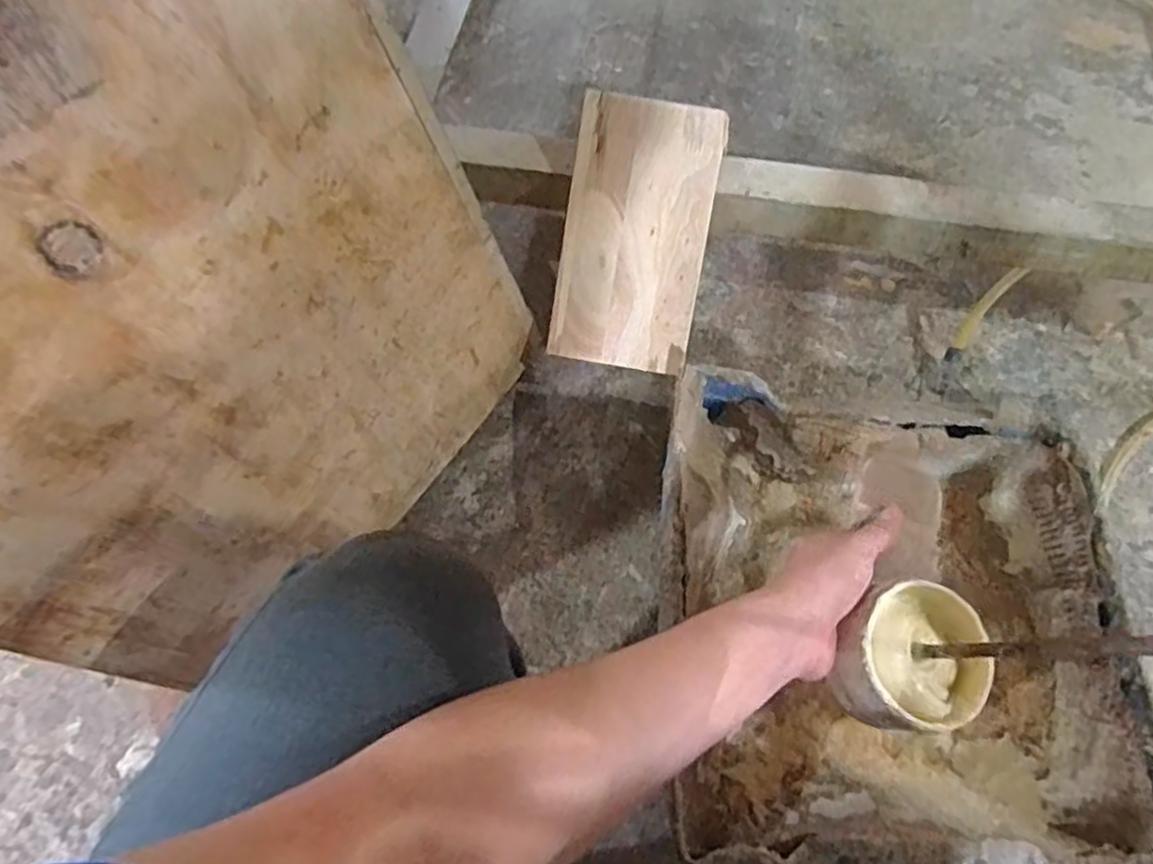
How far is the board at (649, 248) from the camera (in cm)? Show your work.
Endpoints: (658, 100), (615, 367)
True size ≈ 24.9 cm
Size in pixels = √((658 − 615)² + (367 − 100)²) = 270 px
Focal length ≈ 720 px
Distance = focal length × true size ÷ size in pixels = 720 × 24.9 ÷ 270 = 66.4 cm
